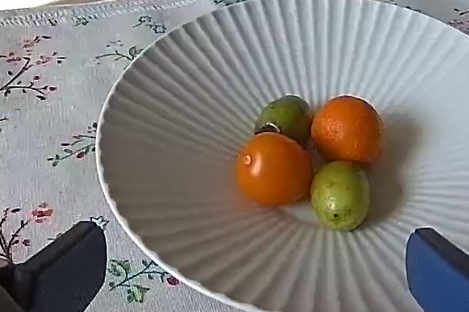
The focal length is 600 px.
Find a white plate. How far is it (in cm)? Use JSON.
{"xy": [465, 165], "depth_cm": 27.3}
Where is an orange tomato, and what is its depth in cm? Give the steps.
Location: (272, 169)
Endpoints: (234, 168), (311, 168)
Span in the image = 311 - 234 = 77 px
True span ≈ 3.4 cm
Depth = focal length × true span / span in the image = 600 × 3.4 / 77 = 26.5 cm
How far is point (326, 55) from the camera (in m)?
0.333
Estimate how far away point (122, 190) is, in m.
0.239
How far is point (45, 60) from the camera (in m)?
0.356
